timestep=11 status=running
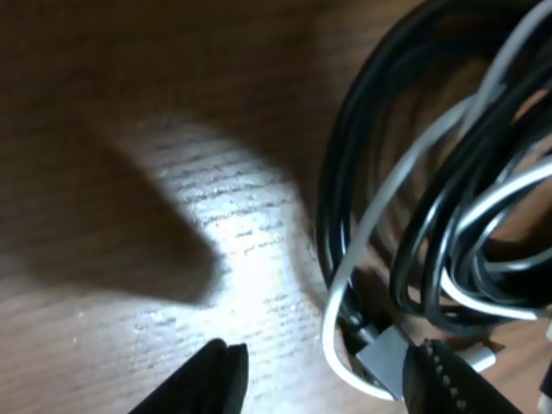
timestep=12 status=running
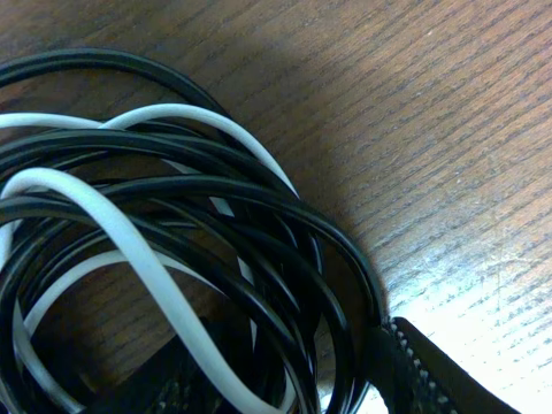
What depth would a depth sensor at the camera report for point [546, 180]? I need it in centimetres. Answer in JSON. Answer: {"value_cm": 9.1}
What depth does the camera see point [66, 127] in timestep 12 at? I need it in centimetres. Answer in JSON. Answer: {"value_cm": 9.4}
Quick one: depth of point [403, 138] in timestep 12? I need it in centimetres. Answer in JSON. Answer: {"value_cm": 9.2}
